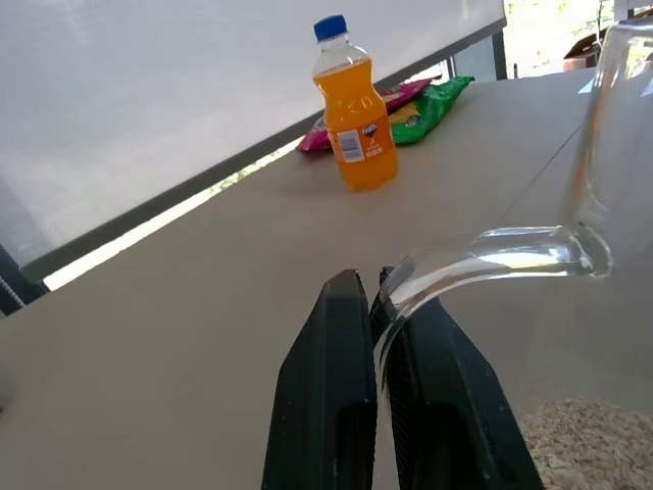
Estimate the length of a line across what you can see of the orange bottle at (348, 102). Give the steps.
True size ≈ 5.4 cm
Endpoints: (324, 109), (379, 95)
Size in the image = √((379 − 324)² + (109 − 95)²) = 57 px
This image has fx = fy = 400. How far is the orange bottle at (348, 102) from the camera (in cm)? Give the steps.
Distance from the camera = focal length × true size ÷ size in the image = 400 × 5.4 ÷ 57 = 37.9 cm
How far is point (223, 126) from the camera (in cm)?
72.9
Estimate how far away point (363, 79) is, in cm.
37.7
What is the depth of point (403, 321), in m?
0.073
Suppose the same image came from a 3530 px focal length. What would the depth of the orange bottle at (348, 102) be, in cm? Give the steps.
Distance from the camera = focal length × true size ÷ size in the image = 3530 × 5.4 ÷ 57 = 334.4 cm
